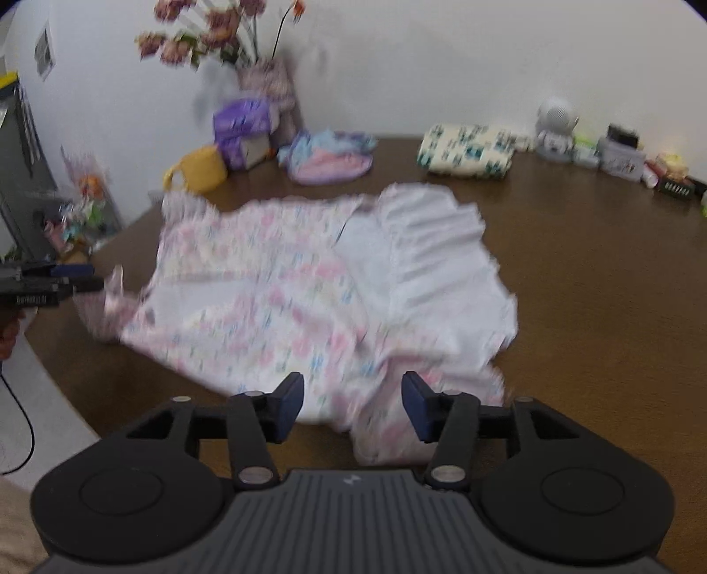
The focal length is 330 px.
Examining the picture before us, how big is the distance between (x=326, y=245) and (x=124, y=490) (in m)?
0.338

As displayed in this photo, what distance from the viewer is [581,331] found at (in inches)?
9.48

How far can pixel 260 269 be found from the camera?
14.17 inches

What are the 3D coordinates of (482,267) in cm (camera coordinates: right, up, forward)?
(12.8, 3.2, 30.8)

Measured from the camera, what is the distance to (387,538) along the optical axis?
41 millimetres

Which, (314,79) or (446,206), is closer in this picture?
(446,206)

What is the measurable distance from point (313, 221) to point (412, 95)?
475 mm

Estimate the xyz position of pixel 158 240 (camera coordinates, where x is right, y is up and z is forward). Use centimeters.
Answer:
(-33.2, 10.0, 48.9)

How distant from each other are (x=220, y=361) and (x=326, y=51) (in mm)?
754

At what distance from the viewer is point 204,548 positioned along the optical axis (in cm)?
3.5

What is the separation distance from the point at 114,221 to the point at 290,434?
204.5 centimetres

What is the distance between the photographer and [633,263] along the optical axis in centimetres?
29.0

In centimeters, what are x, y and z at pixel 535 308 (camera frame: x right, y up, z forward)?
(16.6, -0.8, 26.9)

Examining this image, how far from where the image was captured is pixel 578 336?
9.37 inches

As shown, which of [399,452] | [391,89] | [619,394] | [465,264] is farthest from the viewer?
[391,89]

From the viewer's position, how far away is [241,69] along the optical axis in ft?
2.034

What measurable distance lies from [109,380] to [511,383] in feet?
1.250

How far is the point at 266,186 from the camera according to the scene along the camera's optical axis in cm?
56.7

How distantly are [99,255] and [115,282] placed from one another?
288mm

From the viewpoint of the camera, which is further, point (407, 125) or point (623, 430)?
point (407, 125)

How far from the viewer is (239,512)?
45mm

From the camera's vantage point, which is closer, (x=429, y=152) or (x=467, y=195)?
(x=467, y=195)

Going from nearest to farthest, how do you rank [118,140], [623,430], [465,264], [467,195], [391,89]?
1. [623,430]
2. [465,264]
3. [467,195]
4. [391,89]
5. [118,140]
